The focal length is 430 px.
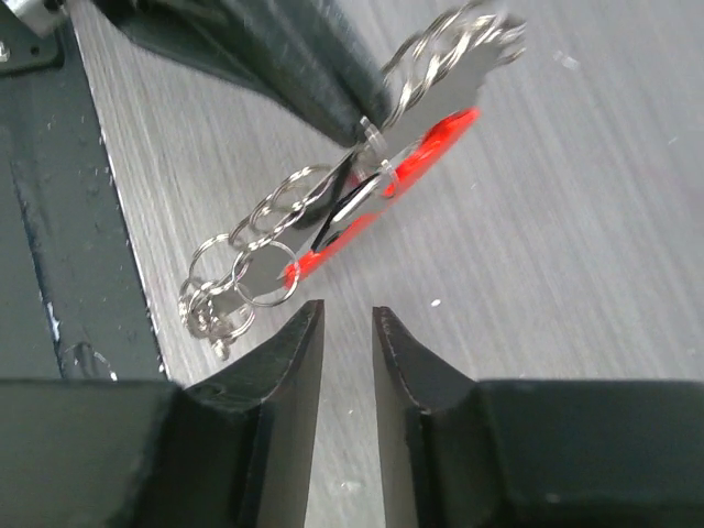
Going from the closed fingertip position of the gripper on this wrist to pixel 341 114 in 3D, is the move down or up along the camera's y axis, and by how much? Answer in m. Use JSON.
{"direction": "up", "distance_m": 0.053}

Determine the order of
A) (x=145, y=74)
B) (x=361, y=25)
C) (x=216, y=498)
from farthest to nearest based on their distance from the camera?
(x=361, y=25) > (x=145, y=74) > (x=216, y=498)

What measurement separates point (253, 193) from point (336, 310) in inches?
4.04

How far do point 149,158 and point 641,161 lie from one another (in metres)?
0.386

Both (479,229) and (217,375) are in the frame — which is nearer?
(217,375)

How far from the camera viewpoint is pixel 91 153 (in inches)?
11.81

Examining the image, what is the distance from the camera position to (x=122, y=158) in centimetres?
30.2

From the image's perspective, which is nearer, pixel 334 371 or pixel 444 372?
pixel 444 372

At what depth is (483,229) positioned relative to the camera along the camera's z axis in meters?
0.324

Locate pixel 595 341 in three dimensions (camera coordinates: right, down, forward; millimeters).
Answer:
(181, 58, 319)

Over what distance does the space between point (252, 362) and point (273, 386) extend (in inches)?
0.62

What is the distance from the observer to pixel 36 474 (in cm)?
3.0

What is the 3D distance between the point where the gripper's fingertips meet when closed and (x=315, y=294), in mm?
154

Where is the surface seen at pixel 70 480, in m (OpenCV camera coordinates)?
(-0.020, 0.015, 0.030)

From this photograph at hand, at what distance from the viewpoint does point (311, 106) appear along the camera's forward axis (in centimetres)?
10.1

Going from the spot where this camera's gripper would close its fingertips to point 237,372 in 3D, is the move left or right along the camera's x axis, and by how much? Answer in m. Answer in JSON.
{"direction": "left", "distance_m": 0.021}

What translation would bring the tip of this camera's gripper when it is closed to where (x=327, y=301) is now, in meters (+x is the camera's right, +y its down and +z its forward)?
(-0.016, 0.009, 0.152)

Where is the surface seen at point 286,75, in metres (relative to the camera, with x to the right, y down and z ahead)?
(-0.015, -0.042, 0.095)

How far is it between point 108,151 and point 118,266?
3.29 inches

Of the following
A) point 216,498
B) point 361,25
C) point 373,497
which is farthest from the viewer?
point 361,25

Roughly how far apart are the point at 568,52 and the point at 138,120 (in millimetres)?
350

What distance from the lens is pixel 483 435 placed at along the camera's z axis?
0.040 meters

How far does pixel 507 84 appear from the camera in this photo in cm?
34.9

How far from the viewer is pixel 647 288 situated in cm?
33.2

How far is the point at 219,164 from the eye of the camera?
0.309 m

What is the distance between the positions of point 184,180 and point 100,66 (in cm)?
10.8

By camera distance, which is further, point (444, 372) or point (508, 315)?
point (508, 315)
